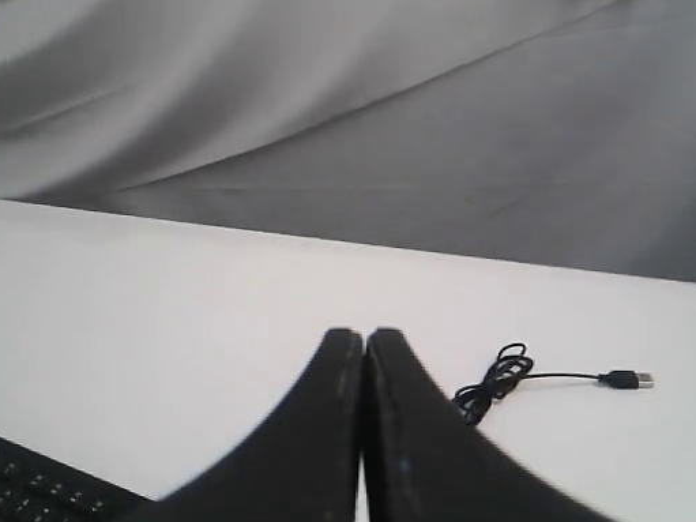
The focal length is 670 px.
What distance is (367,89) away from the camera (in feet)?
3.536

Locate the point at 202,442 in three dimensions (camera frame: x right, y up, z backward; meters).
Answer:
(-0.110, -0.137, -0.520)

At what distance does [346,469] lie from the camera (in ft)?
0.239

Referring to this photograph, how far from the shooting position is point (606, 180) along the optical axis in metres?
1.028

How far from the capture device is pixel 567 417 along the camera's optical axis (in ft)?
1.660

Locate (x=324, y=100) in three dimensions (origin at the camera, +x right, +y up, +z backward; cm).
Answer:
(-3.9, 26.8, -110.7)

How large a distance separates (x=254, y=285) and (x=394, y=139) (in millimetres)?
509

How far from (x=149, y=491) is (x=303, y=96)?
0.772 metres

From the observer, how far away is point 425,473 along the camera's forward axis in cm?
7.1

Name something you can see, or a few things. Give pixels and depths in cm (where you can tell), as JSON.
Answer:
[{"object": "looped cable", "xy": [500, 376]}, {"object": "keyboard", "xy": [3, 502], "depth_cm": 46.2}]

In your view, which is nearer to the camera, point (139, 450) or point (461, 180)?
point (139, 450)

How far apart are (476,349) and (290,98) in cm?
67.8

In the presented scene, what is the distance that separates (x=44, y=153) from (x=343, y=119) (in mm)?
598

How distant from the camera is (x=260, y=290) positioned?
690mm

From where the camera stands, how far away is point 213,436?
525 mm

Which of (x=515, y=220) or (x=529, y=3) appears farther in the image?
(x=515, y=220)

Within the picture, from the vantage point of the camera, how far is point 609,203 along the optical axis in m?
1.046

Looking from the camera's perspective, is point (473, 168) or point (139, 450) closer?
point (139, 450)
